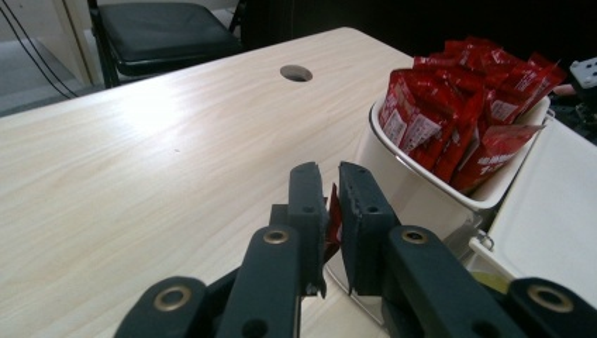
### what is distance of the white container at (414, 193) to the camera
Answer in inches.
5.6 inches

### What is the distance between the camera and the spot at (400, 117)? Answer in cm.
14.3 centimeters

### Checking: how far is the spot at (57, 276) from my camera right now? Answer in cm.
20.4 centimeters

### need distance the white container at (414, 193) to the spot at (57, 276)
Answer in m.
0.234 meters

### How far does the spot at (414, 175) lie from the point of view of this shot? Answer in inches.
5.4 inches

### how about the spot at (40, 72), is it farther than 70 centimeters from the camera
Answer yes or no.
Yes

